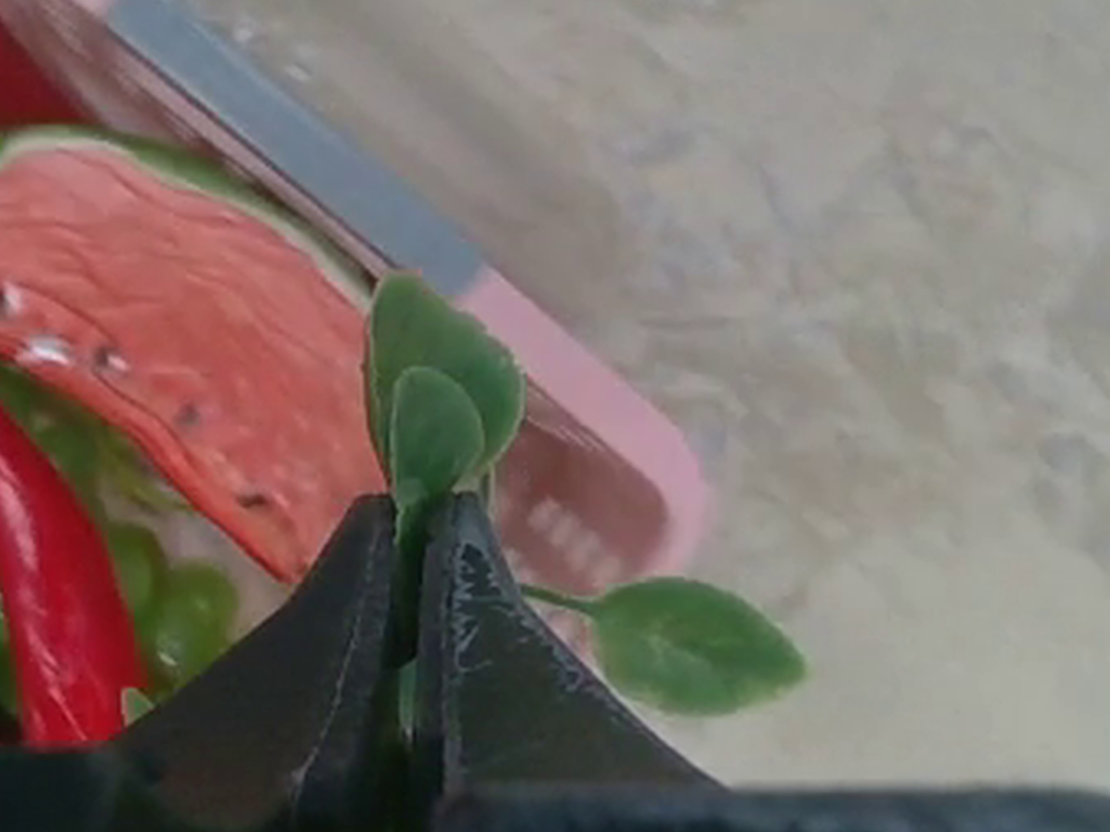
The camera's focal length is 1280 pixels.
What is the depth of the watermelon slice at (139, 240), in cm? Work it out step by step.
Actual size ~ 5.3 cm
Edges: (56, 387), (189, 153)
Size in pixels = sqrt((189 - 56)**2 + (387 - 153)**2) = 269 px
Distance = focal length * actual size / size in pixels = 1280 * 5.3 / 269 = 25.2 cm
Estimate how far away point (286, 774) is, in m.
0.07
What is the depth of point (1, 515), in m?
0.23
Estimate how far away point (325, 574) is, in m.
0.12
